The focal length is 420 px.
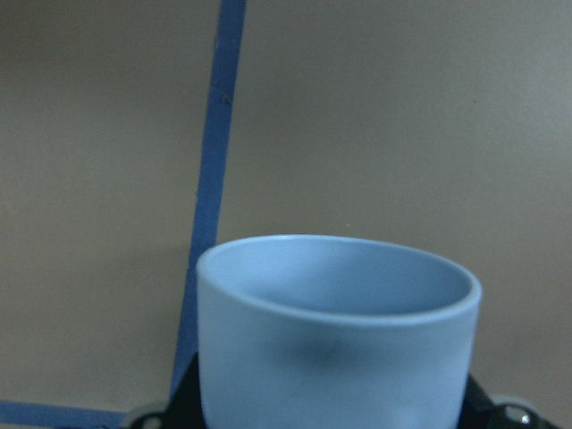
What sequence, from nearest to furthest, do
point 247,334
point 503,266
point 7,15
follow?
point 247,334 < point 7,15 < point 503,266

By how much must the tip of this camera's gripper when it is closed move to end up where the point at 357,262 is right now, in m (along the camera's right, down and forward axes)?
(0.017, -0.038, 0.013)

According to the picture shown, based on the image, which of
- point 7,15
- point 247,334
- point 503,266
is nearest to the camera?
point 247,334

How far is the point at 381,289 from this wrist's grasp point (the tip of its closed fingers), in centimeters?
4.0

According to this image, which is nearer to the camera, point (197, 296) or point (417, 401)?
point (417, 401)

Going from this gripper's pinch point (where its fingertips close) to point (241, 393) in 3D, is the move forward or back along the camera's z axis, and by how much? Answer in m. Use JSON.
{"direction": "back", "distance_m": 0.046}

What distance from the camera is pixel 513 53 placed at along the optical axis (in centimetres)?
18.2

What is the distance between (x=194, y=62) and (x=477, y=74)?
0.121 meters

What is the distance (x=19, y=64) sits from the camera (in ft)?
0.517

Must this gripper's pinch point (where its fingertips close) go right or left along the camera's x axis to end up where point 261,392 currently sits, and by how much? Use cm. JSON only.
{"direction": "left", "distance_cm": 1.9}

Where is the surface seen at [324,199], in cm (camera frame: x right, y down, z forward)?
(1.6, -0.7, 17.8)

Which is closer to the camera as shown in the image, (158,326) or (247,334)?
(247,334)

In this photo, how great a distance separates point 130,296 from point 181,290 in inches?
0.82

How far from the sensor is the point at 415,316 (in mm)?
140

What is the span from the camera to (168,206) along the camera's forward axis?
0.559 ft

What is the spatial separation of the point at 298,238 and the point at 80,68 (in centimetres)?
10.9

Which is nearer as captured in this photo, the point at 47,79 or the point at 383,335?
the point at 383,335

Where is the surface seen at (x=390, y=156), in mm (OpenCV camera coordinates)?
(45, -26, 180)

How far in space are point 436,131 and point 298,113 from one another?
6.2 cm

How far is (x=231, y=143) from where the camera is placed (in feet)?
0.560

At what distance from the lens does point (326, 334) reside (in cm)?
10.9

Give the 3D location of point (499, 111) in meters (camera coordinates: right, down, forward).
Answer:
(0.094, -0.047, 0.184)

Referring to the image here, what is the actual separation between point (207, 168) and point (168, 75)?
4.0cm

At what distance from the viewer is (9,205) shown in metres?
0.163

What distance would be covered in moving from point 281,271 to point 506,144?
0.381 ft

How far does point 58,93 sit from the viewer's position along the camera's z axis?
160mm

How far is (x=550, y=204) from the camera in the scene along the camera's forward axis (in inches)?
7.56
